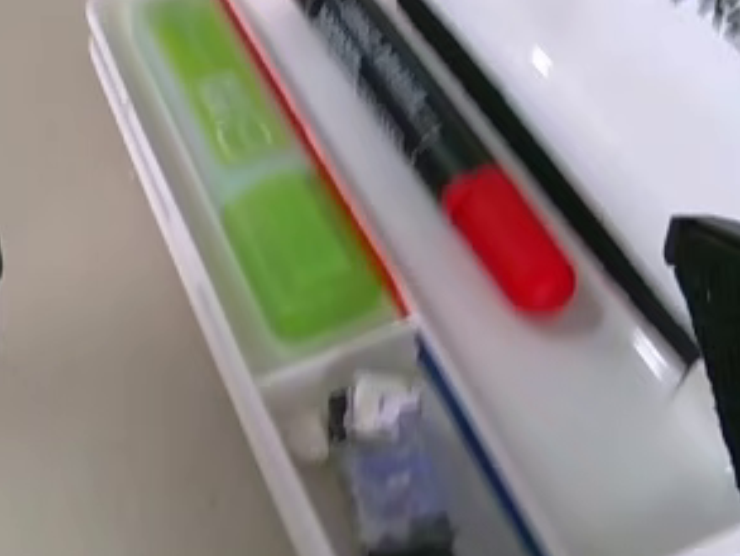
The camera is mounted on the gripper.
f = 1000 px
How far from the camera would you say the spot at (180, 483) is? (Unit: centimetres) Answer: The depth is 21.1 cm.
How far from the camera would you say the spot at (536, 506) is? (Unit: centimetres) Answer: The depth is 20.3 cm.
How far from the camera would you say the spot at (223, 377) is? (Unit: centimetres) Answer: The depth is 22.7 cm.
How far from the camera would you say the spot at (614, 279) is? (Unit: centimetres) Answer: The depth is 23.2 cm.
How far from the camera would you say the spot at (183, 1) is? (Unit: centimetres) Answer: The depth is 27.2 cm.
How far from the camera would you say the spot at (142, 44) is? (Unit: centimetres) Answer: The depth is 26.6 cm.
